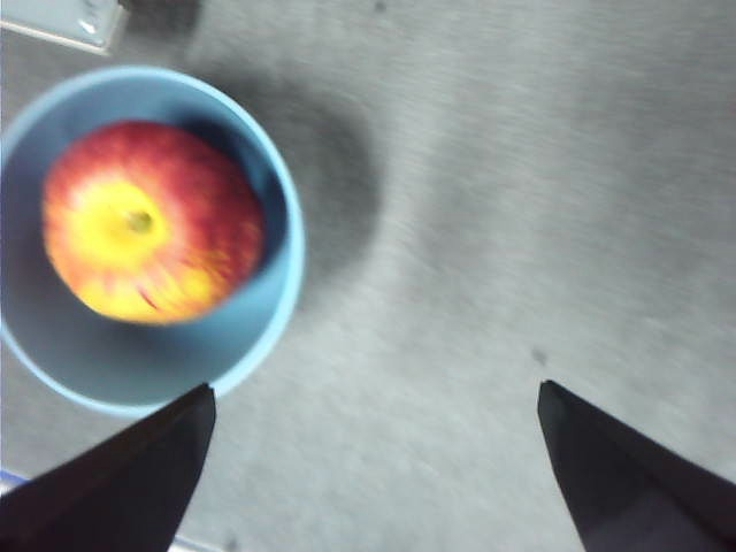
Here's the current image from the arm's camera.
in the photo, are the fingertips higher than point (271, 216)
no
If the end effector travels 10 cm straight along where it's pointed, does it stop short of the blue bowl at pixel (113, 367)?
no
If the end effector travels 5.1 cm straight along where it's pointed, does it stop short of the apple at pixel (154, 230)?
yes
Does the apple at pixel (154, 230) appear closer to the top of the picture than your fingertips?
yes
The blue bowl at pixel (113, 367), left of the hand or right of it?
left
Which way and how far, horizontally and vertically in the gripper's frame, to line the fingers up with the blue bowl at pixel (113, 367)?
left by 10.4 cm, then down by 3.6 cm
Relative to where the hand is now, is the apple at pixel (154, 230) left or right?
left
